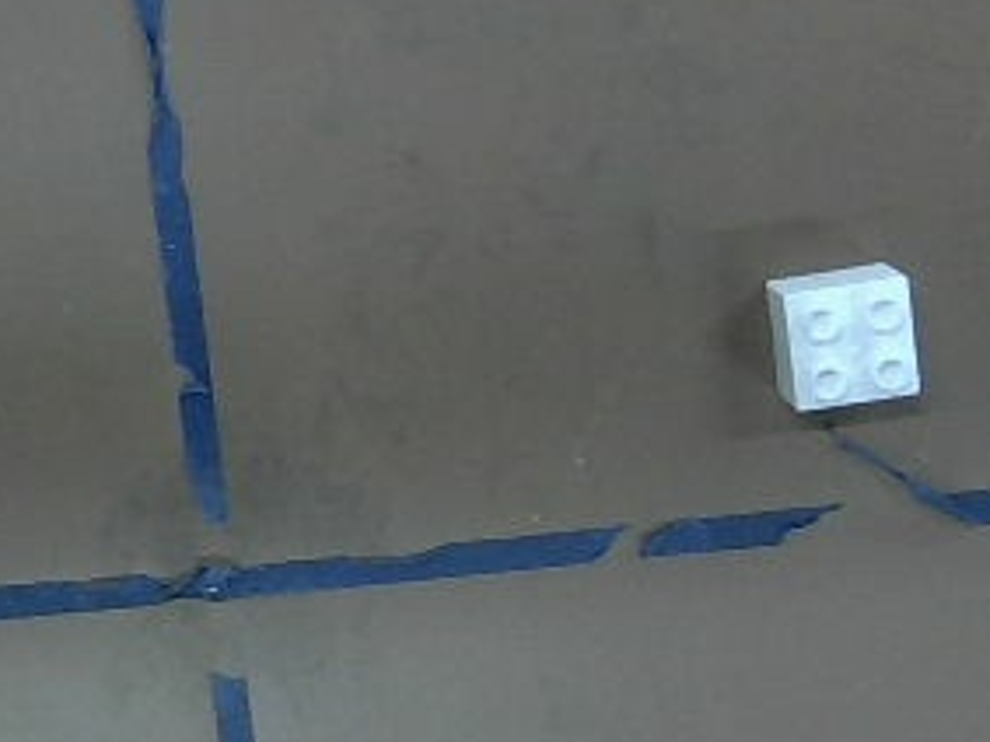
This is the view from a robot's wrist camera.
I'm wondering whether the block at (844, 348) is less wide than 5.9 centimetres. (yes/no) Yes.
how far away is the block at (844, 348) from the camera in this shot 417 millimetres.
